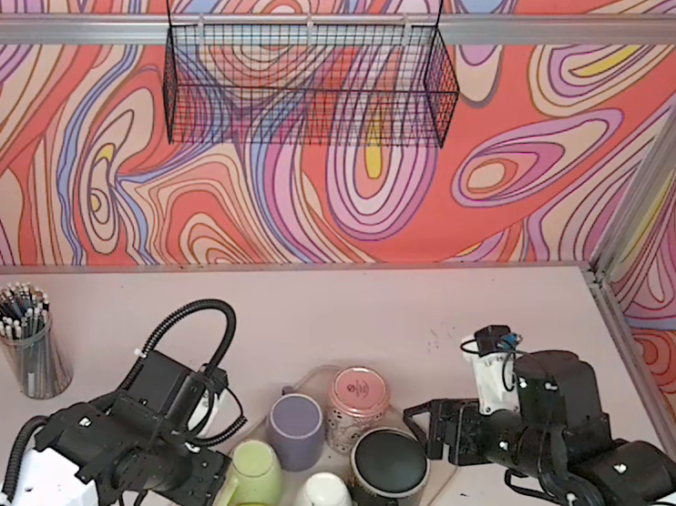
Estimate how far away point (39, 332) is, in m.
0.958
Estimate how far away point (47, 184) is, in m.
1.129
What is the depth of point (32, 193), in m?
1.142
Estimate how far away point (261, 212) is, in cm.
118.3
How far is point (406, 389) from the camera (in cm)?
106.5
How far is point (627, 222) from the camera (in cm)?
117.5
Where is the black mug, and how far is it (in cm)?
(386, 486), 82.6 cm
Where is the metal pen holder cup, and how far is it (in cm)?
(40, 367), 100.8 cm
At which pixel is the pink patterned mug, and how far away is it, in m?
(357, 396), 0.919 m
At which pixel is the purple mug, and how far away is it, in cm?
(295, 420), 92.9 cm
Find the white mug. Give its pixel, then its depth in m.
(322, 502), 0.822 m
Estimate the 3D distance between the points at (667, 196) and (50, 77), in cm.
99.1
